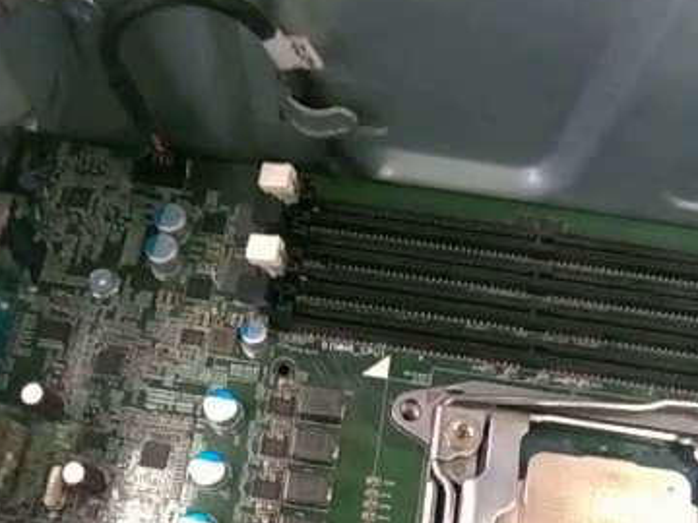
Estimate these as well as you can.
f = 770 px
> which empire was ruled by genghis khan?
the mongol empire
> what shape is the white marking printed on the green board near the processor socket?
it's a solid white triangle.
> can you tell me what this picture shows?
it's a close view of a green computer motherboard inside a grey metal case, with long black memory slots, a processor in a metal socket frame, and lots of small components.
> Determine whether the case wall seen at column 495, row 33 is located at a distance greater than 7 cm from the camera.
yes
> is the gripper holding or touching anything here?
no gripper can be seen in this photo, and nothing is being held.
